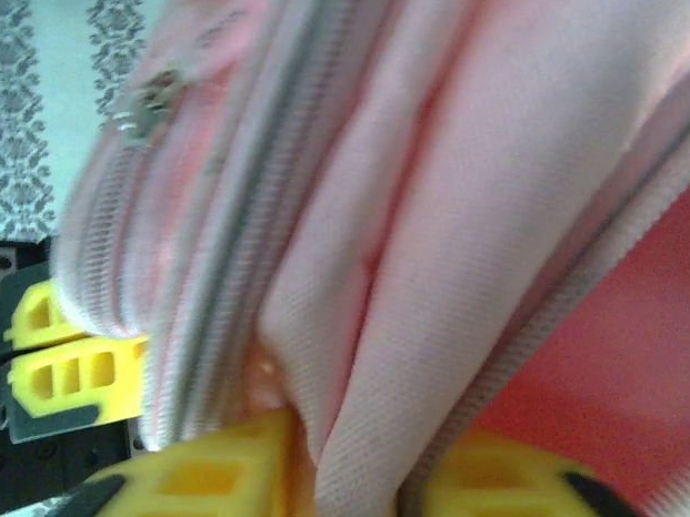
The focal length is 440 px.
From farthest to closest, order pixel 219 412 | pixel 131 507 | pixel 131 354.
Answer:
pixel 131 354
pixel 219 412
pixel 131 507

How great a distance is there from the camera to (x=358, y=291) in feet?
0.248

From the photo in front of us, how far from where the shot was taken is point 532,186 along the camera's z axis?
0.212ft

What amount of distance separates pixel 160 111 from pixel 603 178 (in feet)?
0.290

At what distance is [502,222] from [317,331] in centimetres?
3.5

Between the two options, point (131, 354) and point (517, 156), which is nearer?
point (517, 156)

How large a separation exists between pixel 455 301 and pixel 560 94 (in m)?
0.034

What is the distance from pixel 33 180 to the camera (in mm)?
578

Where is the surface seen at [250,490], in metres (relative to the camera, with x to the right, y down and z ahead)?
(-0.013, 0.032, 0.060)

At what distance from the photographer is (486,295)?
0.066 meters

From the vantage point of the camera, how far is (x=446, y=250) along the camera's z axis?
0.067 metres

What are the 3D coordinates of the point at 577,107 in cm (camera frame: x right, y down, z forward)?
(3.4, -2.2, 6.4)

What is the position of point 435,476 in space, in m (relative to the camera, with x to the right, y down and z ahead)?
(0.013, 0.032, 0.064)

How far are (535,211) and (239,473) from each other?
5.9 cm

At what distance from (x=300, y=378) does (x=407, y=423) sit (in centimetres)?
2.0

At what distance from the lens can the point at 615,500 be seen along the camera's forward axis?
58 mm

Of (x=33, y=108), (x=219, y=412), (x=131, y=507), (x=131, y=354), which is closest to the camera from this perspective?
(x=131, y=507)

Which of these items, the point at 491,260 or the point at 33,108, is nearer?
the point at 491,260

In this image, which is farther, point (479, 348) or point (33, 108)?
point (33, 108)

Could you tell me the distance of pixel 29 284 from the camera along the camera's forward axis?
0.142m

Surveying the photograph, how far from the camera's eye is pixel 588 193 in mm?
66

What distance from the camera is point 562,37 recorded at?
6.6 cm
